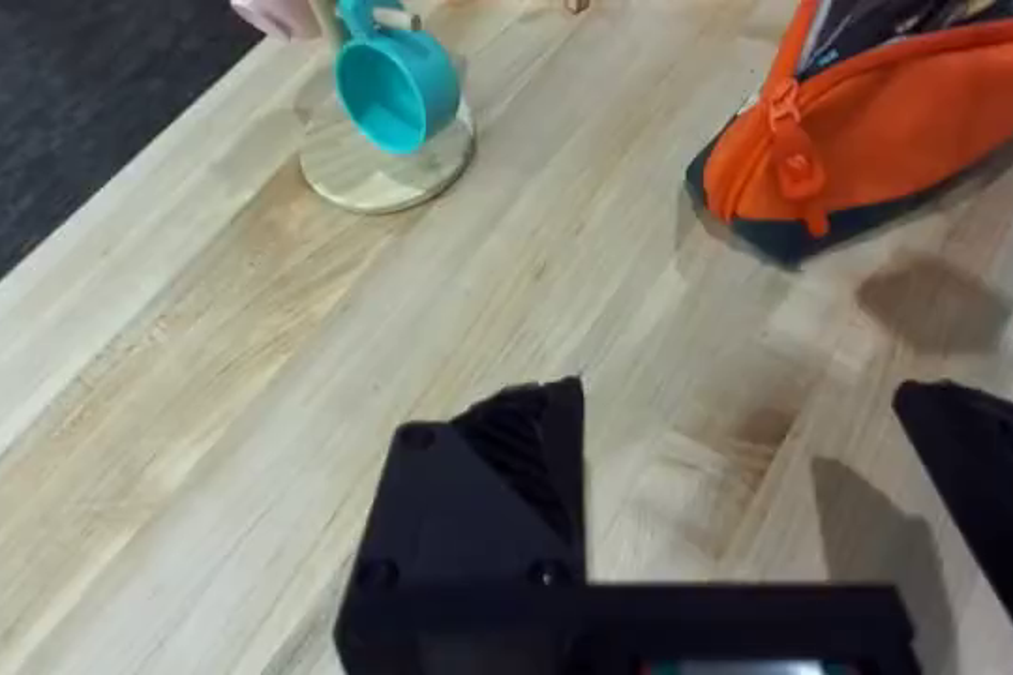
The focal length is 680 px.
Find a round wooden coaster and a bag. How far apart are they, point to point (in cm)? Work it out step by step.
Round wooden coaster: at (372, 180), depth ~ 38.0 cm
Bag: at (850, 139), depth ~ 29.7 cm
Difference in the image plane ~ 23.4 cm
Depth difference = 38.0 - 29.7 = 8.3 cm
Straight-line distance = sqrt(difference in the image plane**2 + depth difference**2) = sqrt(23.4**2 + 8.3**2) = 24.8 cm
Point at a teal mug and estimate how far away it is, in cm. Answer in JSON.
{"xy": [396, 74], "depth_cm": 33.5}
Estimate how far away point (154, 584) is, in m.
0.303
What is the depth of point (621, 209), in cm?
36.9
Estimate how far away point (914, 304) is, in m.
0.331
